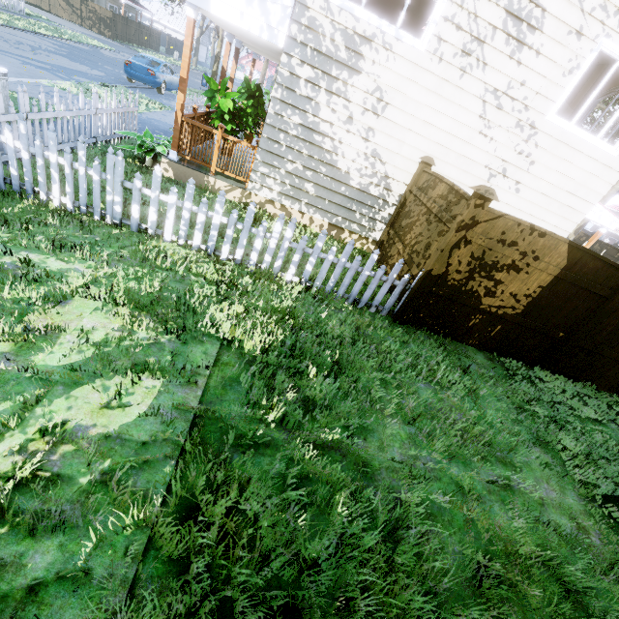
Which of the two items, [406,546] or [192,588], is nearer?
[192,588]

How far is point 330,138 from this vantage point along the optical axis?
6.79 metres

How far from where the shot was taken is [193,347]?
3.46m

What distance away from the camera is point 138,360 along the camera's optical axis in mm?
3088

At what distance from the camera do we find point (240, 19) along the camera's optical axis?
573cm

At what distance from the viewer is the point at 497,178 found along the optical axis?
7211 mm

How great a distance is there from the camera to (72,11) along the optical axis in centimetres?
2956

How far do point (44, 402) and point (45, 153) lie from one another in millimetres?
3766

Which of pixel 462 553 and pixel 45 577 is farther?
pixel 462 553

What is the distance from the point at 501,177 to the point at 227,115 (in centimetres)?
704

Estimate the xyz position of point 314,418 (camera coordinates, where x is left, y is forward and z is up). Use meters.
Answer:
(-0.06, 3.41, -1.20)

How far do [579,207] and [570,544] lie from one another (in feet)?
25.0

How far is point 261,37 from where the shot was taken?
231 inches

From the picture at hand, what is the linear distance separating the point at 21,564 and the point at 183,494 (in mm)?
897

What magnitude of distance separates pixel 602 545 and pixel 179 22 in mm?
71478

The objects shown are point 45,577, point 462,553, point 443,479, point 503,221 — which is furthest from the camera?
point 503,221

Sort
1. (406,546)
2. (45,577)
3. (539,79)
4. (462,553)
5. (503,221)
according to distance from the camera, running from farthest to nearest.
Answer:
(539,79) → (503,221) → (462,553) → (406,546) → (45,577)

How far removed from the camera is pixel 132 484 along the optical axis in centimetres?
225

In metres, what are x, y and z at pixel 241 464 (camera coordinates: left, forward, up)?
(0.60, 2.73, -1.37)

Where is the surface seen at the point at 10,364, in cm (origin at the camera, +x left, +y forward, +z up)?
(253, 261, -46)

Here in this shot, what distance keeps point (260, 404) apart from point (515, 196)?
25.9ft

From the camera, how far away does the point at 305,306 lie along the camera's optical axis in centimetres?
468

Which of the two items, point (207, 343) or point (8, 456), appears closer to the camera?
point (8, 456)
